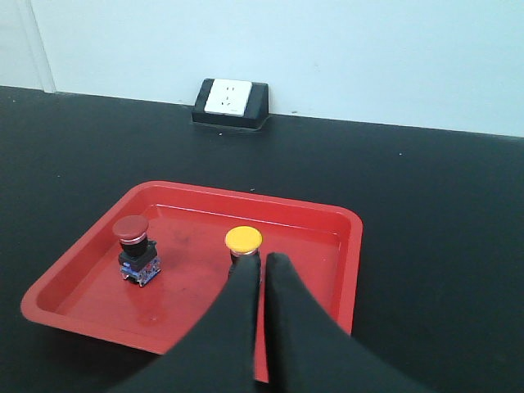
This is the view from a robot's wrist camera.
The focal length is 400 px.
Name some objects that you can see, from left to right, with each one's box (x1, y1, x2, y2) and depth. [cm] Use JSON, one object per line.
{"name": "red plastic tray", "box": [21, 181, 362, 354], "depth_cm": 46.3}
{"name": "red push button", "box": [112, 215, 149, 244], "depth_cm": 43.7}
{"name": "black power outlet box", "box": [192, 79, 269, 129], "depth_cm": 83.5}

